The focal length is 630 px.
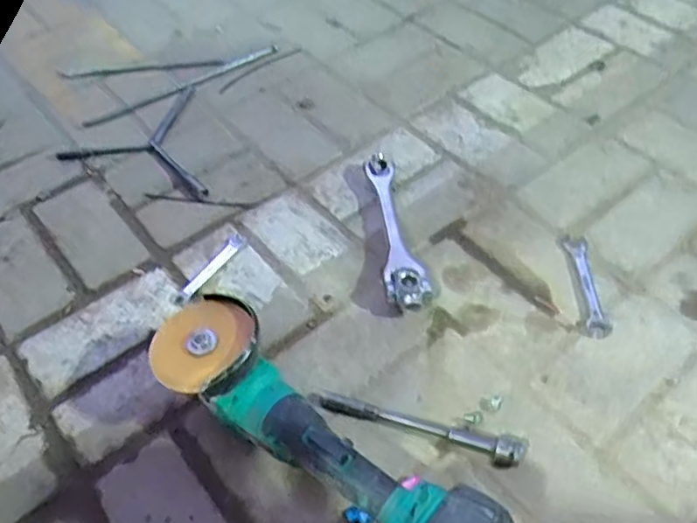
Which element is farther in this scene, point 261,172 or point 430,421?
point 261,172

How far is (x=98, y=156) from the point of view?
0.889 meters

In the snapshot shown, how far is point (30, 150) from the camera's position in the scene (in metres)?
0.901

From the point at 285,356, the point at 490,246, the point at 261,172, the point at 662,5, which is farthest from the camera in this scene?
the point at 662,5

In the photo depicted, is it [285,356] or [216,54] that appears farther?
[216,54]

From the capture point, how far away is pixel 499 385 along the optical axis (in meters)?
0.658

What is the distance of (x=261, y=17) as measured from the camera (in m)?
1.139

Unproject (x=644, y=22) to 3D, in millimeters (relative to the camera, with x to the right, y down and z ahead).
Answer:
(527, -426, 1124)

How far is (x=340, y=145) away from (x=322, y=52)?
0.229m

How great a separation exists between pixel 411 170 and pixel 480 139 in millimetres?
120

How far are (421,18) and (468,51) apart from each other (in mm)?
109

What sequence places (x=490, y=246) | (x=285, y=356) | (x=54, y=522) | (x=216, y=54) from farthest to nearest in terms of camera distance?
(x=216, y=54)
(x=490, y=246)
(x=285, y=356)
(x=54, y=522)

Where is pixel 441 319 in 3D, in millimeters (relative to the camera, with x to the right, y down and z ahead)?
(104, 65, 707)

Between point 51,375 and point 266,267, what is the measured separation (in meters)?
0.262

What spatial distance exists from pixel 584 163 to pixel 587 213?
0.325ft

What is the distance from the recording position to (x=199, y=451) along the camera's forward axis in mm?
617

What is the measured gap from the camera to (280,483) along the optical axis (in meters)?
0.594

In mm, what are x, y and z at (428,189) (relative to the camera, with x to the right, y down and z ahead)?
(106, -96, 842)

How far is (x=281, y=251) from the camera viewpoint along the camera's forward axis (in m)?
0.774

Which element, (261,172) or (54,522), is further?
(261,172)

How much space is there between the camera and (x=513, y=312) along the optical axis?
0.715 meters

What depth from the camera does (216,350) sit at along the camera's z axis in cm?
59.2

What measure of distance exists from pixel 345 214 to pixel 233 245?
0.150 m
